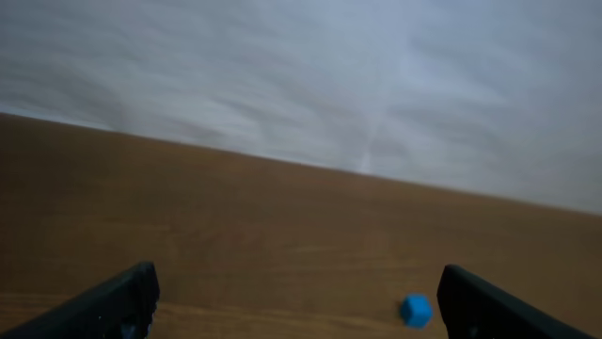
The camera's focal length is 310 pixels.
the blue cube located at (x=416, y=309) alignment move from the gripper's centerline (centimeters; count right and up as positive)	[14.0, -25.0]
the blue cube located at (x=416, y=309) forward offset from the gripper tips along the tool axis (centimeters)	19.9
